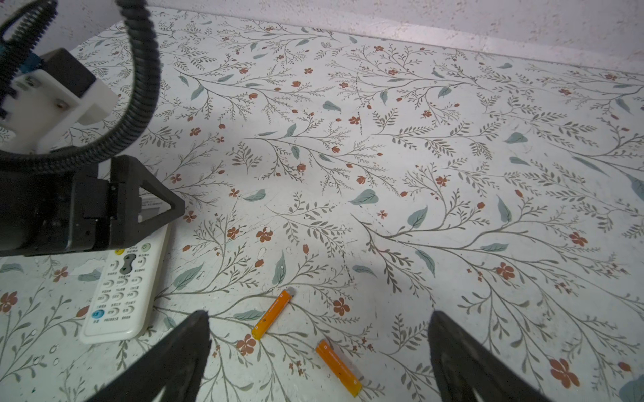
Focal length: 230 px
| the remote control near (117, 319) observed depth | 19.5 cm |
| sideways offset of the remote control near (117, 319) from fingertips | left by 17.3 cm |
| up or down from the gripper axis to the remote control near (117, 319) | down |
